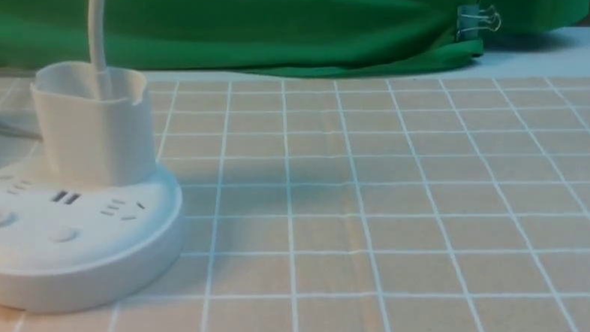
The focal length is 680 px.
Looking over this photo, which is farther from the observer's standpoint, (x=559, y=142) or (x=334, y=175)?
(x=559, y=142)

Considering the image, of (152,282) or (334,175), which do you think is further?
(334,175)

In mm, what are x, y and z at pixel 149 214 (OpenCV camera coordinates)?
(-82, 27, 380)

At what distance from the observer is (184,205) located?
0.445m

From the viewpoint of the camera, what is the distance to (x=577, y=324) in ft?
1.170

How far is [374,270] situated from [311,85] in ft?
0.869

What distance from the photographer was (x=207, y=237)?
414mm

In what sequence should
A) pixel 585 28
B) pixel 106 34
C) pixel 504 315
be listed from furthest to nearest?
pixel 585 28 > pixel 106 34 > pixel 504 315

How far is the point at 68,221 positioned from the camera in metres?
0.370

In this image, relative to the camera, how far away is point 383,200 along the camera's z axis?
1.495 feet

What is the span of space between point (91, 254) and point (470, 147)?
0.980ft

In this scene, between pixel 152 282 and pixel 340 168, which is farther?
pixel 340 168

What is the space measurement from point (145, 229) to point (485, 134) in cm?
29.3

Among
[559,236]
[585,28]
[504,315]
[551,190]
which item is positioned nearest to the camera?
[504,315]

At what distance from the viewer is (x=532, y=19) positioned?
681 mm

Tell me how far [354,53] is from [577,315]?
0.347 metres

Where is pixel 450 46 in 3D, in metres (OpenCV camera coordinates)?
(0.144, -0.110, 0.645)

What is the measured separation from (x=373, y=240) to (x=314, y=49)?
0.275m

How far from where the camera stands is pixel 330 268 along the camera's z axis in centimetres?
39.1

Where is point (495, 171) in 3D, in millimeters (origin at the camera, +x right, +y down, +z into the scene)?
(142, 4, 490)

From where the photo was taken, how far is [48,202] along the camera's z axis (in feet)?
1.268

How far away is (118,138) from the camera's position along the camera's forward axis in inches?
15.32

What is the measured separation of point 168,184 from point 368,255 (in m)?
0.128
